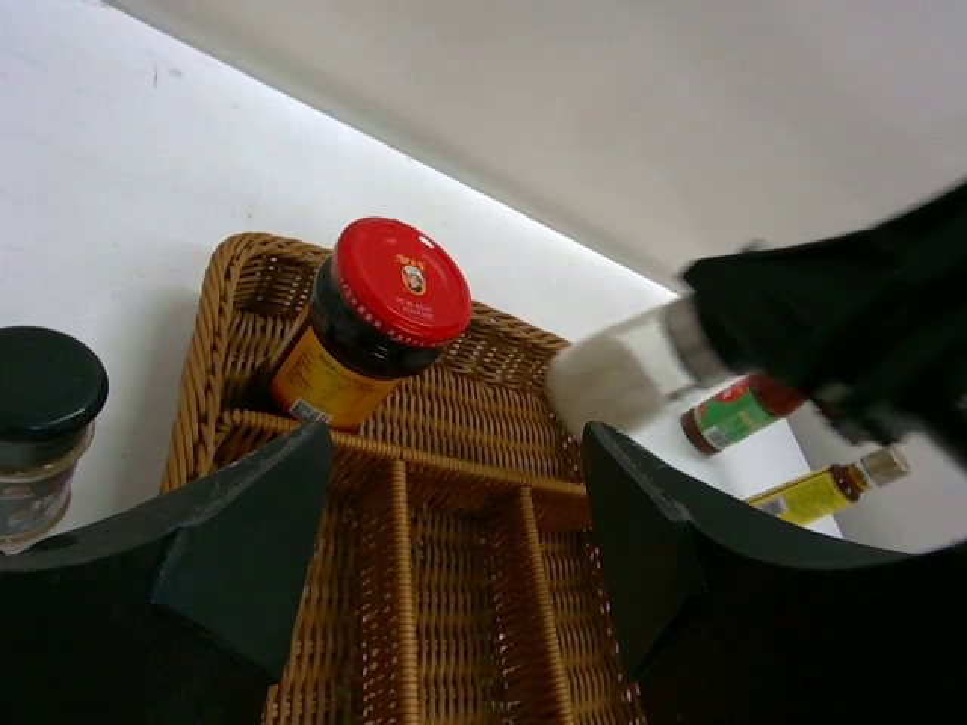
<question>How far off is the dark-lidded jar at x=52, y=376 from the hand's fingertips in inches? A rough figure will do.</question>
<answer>5 inches.</answer>
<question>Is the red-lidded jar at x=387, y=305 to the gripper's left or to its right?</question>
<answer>Left.</answer>
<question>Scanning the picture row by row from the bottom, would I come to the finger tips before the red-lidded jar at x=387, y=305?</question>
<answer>Yes.</answer>
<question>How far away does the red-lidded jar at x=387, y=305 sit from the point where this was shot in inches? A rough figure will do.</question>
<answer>9 inches.</answer>
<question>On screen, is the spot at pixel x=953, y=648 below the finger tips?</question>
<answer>Yes.</answer>
